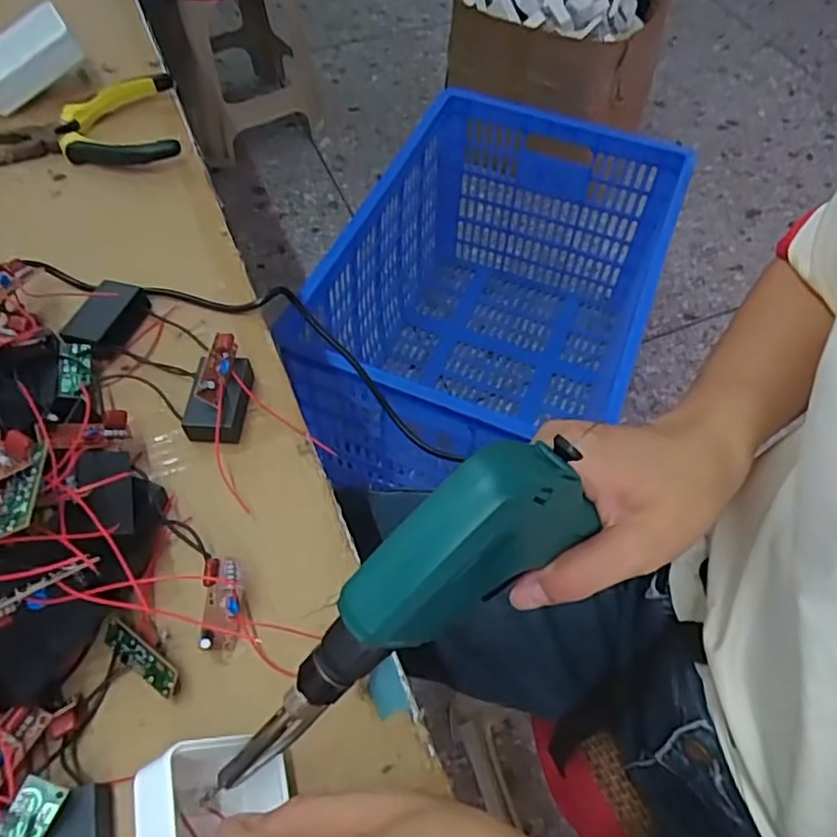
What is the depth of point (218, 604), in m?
0.297
